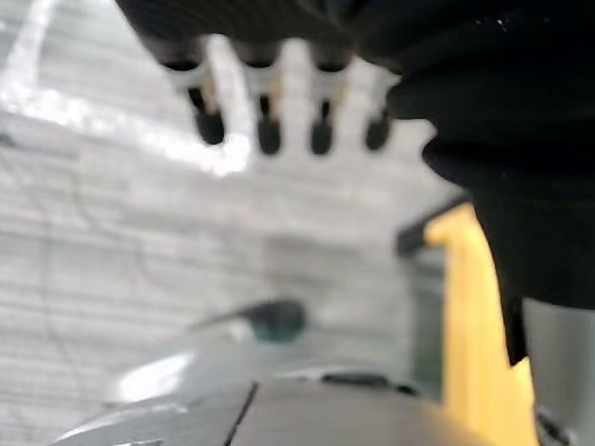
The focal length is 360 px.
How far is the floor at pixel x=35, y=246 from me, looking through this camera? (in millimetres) Roughly 478 millimetres from the viewpoint.
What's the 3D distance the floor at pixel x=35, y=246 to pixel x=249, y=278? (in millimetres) It comes to 303 millimetres.
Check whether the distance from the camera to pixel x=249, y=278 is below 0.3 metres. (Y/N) N
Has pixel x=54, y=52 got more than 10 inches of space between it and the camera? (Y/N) Y
